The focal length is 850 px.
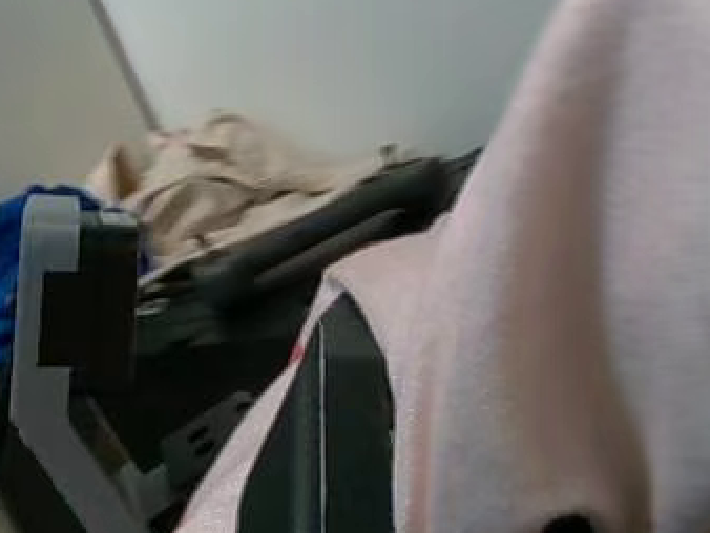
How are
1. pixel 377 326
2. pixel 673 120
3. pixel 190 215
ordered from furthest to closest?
pixel 190 215 > pixel 377 326 > pixel 673 120

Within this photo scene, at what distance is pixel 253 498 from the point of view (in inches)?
2.96

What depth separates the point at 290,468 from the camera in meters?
0.073

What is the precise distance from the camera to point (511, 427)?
0.207 feet

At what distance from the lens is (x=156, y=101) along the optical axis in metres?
0.996

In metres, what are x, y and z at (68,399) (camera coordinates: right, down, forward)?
(-0.060, 0.028, 0.178)

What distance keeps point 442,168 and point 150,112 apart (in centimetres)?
49.2

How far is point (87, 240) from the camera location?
7.02 inches

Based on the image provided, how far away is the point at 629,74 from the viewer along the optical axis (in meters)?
0.060

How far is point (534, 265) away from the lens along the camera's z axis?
63 mm

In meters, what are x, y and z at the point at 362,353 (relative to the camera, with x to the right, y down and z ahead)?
(0.001, 0.008, 0.084)

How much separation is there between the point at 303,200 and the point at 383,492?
0.762m

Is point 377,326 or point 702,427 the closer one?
point 702,427

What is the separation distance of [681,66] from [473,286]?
0.070 ft

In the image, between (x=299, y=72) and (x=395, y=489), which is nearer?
(x=395, y=489)

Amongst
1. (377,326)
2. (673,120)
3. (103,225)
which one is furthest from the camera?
(103,225)

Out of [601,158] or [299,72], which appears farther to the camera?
[299,72]

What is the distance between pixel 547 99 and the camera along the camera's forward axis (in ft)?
0.205

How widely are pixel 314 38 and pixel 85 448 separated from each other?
2.396 ft

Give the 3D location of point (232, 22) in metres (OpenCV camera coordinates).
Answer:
(-0.132, -0.263, 0.894)

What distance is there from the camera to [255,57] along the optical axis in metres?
0.900

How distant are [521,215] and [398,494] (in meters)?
0.023

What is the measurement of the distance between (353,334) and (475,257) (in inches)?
0.96
